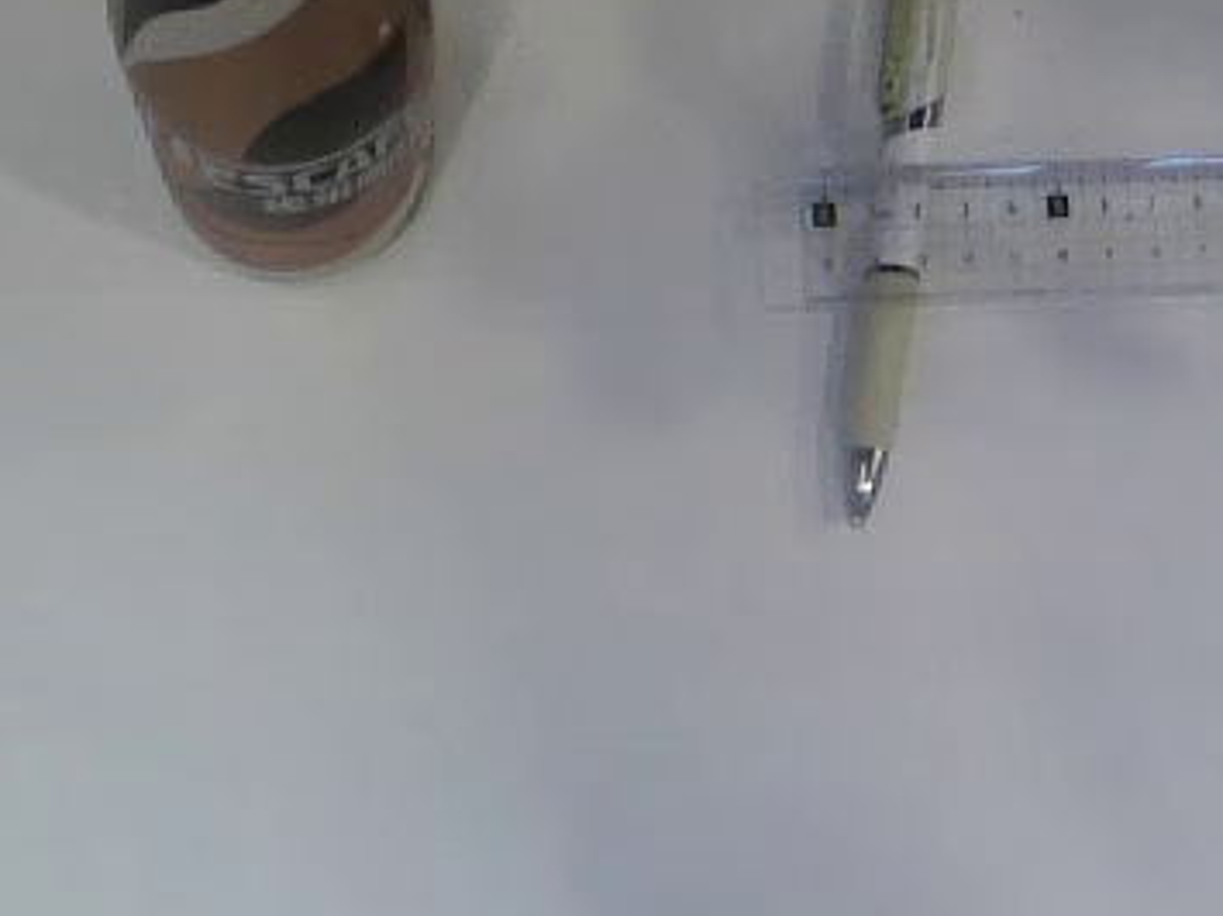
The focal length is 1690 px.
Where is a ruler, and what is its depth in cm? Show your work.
Pixel: (1204, 225)
Endpoints: (1146, 160), (1151, 294)
Size in the image = sqrt((1151 - 1146)^2 + (294 - 160)^2) = 134 px
Physical size ≈ 3.0 cm
Depth = focal length * physical size / size in the image = 1690 * 3.0 / 134 = 37.8 cm
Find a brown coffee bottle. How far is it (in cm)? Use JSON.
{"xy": [270, 18], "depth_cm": 26.4}
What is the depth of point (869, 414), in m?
0.361
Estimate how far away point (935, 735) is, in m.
0.359
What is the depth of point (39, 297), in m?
0.368
